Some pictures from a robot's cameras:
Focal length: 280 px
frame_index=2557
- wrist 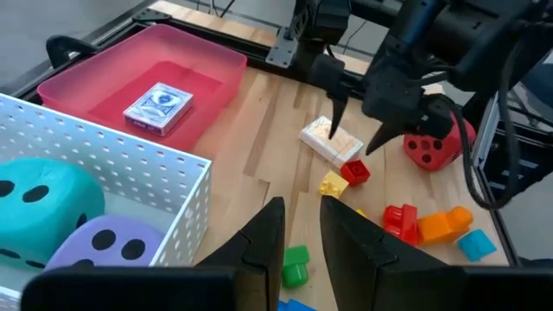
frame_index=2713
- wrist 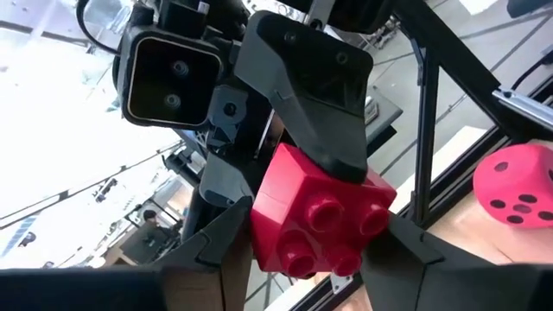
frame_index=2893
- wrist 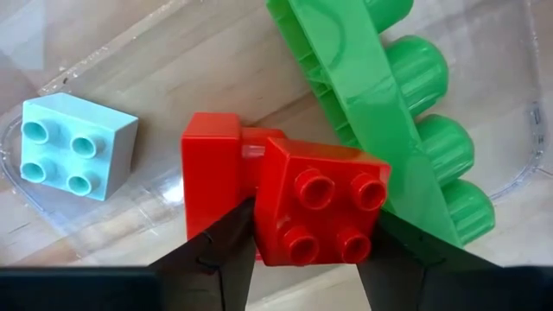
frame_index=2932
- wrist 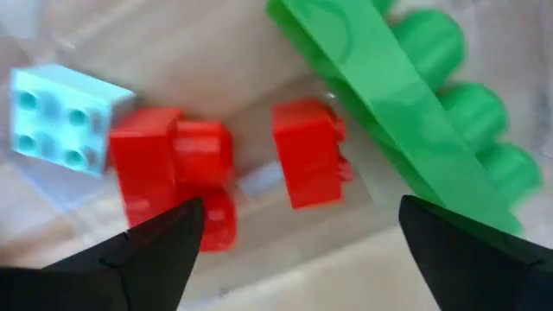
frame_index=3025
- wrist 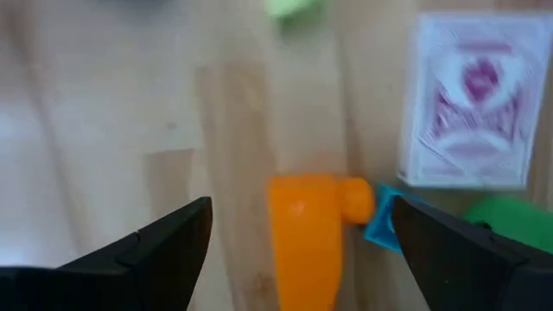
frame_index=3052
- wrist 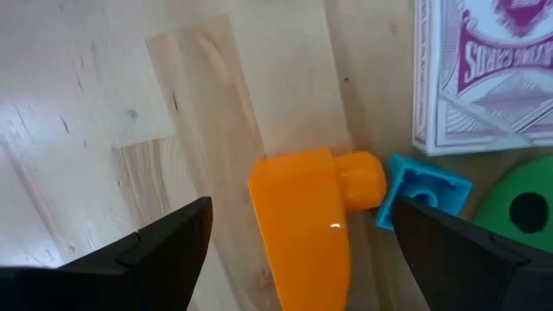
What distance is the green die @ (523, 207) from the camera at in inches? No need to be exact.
5

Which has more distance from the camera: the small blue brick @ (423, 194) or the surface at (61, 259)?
surface at (61, 259)

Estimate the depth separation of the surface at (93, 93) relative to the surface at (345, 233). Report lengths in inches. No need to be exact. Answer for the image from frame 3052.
1

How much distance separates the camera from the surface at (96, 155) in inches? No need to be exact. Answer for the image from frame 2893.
4

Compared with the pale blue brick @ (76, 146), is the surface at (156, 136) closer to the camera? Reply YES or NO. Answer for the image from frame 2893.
NO

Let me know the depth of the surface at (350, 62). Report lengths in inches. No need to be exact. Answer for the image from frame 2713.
5

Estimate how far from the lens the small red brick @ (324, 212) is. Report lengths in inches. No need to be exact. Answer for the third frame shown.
3

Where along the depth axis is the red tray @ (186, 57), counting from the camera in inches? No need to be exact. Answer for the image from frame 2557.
21

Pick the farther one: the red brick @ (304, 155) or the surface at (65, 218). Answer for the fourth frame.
surface at (65, 218)

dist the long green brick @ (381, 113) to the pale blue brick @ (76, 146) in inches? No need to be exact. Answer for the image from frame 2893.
4

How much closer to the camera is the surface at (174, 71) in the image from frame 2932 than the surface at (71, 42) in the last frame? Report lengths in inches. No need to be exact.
1

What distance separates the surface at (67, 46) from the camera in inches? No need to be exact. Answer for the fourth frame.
4

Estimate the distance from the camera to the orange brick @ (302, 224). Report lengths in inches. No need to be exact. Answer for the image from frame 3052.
5

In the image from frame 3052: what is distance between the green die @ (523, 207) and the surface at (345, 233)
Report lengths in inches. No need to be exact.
3

